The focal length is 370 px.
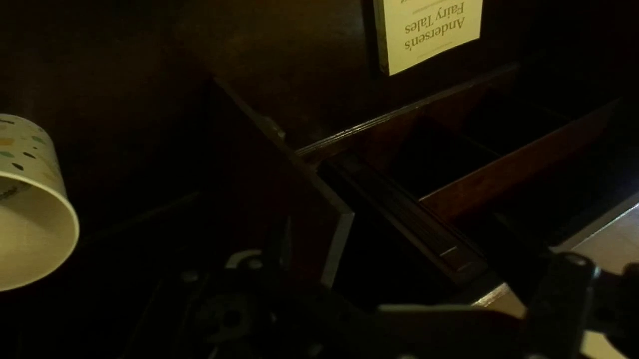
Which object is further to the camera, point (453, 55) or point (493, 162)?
point (453, 55)

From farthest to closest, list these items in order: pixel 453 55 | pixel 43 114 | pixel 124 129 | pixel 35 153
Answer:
1. pixel 453 55
2. pixel 124 129
3. pixel 43 114
4. pixel 35 153

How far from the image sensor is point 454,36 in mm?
417

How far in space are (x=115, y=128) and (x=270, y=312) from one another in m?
0.28

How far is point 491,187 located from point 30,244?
43.2 centimetres

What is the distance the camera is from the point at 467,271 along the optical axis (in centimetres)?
29.8

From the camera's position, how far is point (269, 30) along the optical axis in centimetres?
33.5

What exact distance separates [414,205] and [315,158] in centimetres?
13.4

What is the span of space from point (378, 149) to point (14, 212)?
0.38 m

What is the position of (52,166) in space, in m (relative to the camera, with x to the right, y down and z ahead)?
(-0.181, -0.010, 0.246)

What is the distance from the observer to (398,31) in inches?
14.96

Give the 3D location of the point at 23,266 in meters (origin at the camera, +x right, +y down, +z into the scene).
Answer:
(-0.195, 0.055, 0.239)

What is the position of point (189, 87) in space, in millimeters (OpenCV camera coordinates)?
(-118, -85, 327)

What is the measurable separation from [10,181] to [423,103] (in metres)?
0.43

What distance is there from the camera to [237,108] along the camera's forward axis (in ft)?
0.94

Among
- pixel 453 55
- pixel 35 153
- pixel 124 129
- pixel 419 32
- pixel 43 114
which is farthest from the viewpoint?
pixel 453 55

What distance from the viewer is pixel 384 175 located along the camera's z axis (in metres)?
0.40

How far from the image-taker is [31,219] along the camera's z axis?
0.843ft

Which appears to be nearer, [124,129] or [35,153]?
[35,153]

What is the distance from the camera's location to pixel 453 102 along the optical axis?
508 millimetres

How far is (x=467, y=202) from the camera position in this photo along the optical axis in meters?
0.41

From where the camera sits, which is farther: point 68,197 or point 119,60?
point 68,197

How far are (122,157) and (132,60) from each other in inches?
3.47
